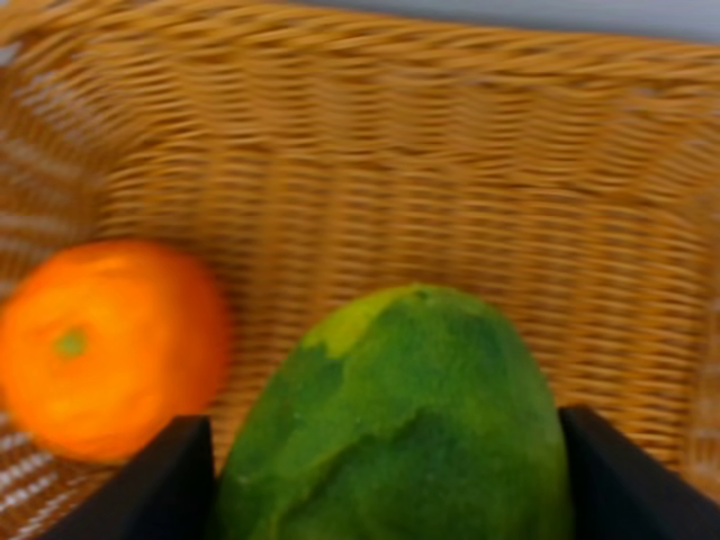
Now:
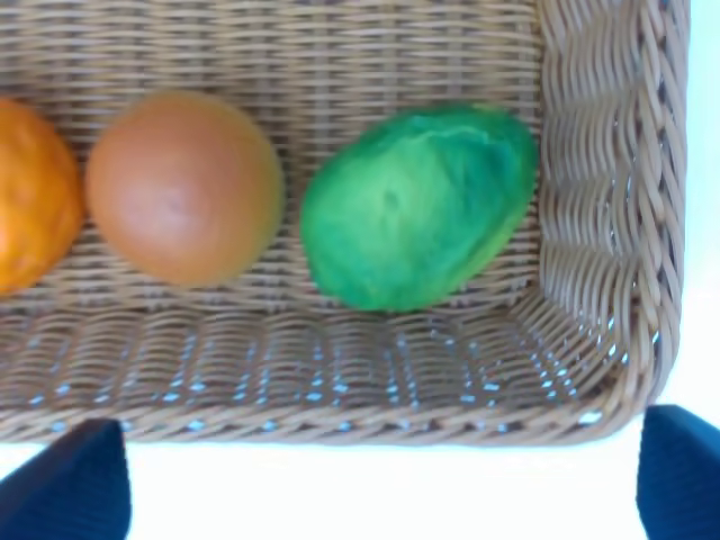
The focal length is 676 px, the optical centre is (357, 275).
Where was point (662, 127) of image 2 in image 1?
out of view
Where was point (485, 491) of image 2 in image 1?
out of view
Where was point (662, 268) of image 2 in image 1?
out of view
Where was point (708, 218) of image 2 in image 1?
out of view
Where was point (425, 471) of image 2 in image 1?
out of view
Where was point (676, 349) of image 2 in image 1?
out of view
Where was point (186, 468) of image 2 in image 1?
out of view
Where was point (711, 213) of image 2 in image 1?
out of view
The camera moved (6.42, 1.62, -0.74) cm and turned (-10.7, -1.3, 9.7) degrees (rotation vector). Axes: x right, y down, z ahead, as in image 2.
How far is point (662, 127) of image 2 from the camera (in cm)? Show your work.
Same point in image 1: out of view, so can't triangulate
Estimated depth ≈ 20.3 cm
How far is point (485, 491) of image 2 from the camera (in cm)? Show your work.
Same point in image 1: out of view, so can't triangulate
Estimated depth ≈ 29.4 cm
